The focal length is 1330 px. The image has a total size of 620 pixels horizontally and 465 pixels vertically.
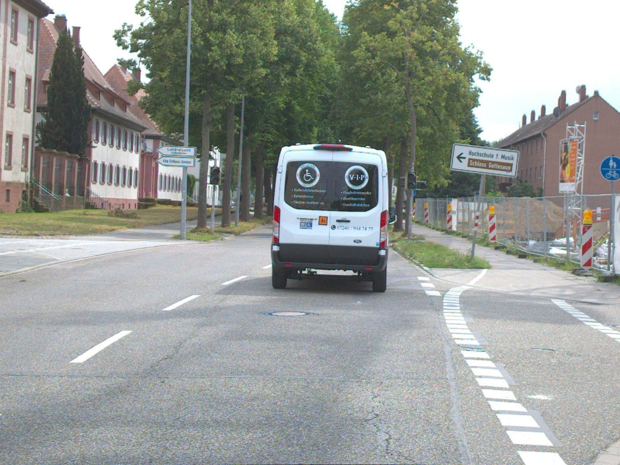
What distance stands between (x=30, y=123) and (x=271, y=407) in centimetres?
6504

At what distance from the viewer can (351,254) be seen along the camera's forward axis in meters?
21.7

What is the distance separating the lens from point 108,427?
8814mm

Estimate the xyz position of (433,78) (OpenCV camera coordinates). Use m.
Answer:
(5.57, -6.86, 59.60)

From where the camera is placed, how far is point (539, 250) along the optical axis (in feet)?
144

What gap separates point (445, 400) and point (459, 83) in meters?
51.5

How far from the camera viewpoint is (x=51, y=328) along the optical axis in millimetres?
15337

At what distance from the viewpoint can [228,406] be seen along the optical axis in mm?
9643

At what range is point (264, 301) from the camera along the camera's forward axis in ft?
65.3

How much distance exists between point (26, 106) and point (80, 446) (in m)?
65.3

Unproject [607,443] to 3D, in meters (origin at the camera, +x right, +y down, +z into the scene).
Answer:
(1.97, 1.39, 8.79)

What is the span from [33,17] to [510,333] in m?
60.1

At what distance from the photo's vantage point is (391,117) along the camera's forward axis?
207 feet

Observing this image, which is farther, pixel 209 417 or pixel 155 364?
pixel 155 364

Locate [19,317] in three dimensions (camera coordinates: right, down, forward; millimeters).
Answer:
(-3642, 1055, 16687)

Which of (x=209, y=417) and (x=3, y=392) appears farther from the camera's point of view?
(x=3, y=392)

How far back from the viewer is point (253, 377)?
11.4 meters

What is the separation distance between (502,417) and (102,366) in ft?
13.4

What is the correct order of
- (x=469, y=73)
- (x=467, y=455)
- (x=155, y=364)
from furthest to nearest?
(x=469, y=73) → (x=155, y=364) → (x=467, y=455)

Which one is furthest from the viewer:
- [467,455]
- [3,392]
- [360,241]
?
[360,241]

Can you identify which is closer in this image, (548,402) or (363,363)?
(548,402)

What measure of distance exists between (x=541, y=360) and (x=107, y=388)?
4753mm

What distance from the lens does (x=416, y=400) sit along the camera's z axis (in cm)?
1030
